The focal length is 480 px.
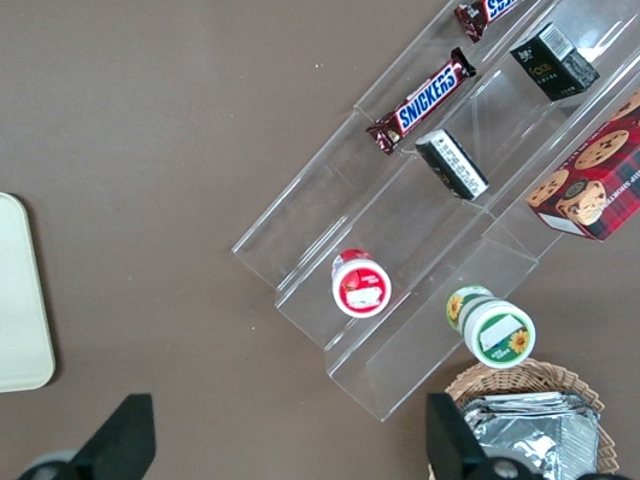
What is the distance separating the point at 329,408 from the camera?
2.124 feet

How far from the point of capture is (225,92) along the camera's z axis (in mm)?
579

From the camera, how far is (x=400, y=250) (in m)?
0.612

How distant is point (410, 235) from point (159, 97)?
0.353 meters

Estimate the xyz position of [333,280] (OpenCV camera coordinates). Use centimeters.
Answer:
(1.2, 3.6, 42.4)

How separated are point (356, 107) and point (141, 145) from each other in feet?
0.876

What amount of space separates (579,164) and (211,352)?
18.84 inches

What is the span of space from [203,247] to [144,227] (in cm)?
7.7

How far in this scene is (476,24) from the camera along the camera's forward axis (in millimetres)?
504

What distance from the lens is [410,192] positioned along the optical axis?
0.603 meters

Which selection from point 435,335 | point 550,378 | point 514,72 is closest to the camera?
point 435,335

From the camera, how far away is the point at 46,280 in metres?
0.614

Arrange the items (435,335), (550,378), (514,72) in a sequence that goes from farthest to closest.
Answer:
(550,378), (514,72), (435,335)

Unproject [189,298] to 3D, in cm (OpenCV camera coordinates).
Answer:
(-16.9, 7.6, 62.2)

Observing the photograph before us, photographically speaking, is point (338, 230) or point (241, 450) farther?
point (241, 450)

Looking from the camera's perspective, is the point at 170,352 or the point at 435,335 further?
the point at 170,352

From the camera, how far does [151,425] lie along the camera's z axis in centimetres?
13.8

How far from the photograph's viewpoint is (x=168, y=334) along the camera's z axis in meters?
0.629

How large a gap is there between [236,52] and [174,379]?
425 millimetres

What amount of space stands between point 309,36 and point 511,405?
0.516 m

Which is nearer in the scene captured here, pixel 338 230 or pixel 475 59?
pixel 475 59

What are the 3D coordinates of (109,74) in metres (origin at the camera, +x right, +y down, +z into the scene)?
(-0.252, -0.198, 0.573)

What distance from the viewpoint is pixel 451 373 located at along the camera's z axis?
65.2 centimetres
